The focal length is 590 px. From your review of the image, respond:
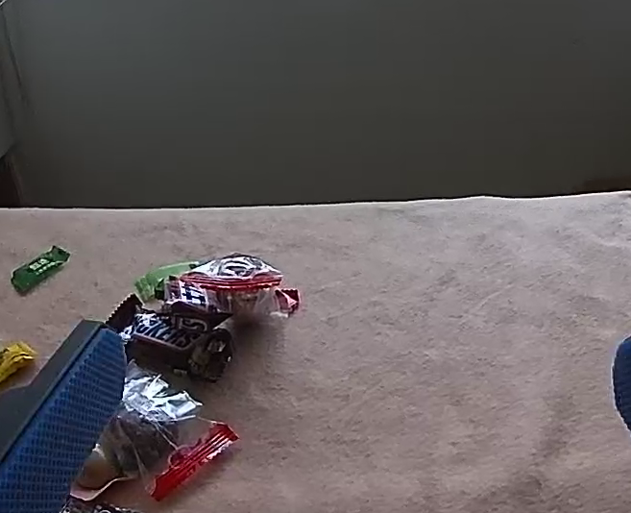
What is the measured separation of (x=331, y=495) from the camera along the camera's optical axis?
0.26 m

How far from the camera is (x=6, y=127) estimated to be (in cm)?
87.1

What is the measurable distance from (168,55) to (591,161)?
69.6 centimetres

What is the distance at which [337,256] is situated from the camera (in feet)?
1.34

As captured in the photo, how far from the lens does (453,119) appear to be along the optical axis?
85.9cm

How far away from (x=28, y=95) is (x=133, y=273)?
0.62m

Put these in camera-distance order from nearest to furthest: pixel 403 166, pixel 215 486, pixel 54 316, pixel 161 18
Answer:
pixel 215 486 → pixel 54 316 → pixel 161 18 → pixel 403 166

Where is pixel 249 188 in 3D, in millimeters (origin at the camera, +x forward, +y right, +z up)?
(935, -106, 106)

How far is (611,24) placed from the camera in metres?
0.76

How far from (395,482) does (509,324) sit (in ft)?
0.42

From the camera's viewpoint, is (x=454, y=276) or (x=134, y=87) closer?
(x=454, y=276)

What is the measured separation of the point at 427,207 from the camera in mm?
447

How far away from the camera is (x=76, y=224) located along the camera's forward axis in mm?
452

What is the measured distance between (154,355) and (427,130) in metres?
0.65

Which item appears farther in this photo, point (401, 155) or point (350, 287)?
point (401, 155)

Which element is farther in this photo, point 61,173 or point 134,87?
point 61,173

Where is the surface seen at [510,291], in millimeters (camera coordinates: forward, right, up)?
(363, 123, -24)

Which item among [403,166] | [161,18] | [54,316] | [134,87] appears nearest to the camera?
[54,316]

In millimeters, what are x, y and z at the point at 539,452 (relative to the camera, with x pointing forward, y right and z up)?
(263, 105, -99)

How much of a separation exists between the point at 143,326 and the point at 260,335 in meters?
0.07

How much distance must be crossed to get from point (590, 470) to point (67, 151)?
89.5 cm

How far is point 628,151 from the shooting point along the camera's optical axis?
0.89m

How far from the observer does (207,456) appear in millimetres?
274
